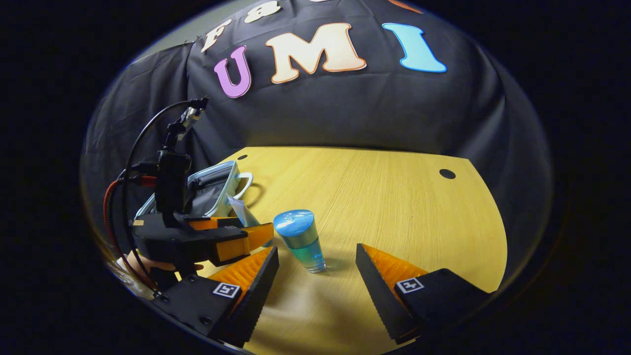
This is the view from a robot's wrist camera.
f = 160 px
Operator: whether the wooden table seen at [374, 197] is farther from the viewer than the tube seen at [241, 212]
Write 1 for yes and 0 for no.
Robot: 1
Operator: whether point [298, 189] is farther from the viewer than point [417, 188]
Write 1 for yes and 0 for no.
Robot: 1
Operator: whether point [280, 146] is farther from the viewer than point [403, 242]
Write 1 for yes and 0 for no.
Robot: 1
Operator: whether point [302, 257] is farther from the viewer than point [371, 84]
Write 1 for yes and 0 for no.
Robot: 0
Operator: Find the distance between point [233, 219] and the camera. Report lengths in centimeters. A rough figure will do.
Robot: About 25 cm
